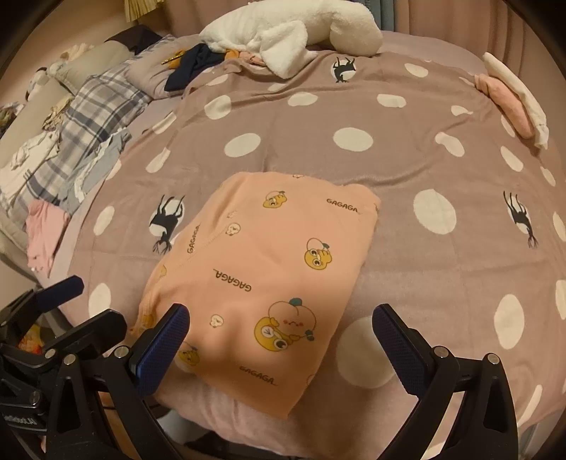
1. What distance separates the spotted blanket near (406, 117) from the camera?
325 millimetres.
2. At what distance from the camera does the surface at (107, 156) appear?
454 millimetres.
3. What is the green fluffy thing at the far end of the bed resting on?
The fluffy thing is white, not green; it's resting on the spotted bedspread.
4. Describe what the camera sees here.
A peach cloth printed with cartoon ducks and lettering lies on a brownish bedspread with pale spots and dark animal figures. A fluffy white item rests at the far end, and assorted clothes and fabrics are piled along the left side. Black gripper fingers reach in from the bottom of the view.
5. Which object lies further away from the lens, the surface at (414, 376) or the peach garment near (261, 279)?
The peach garment near (261, 279).
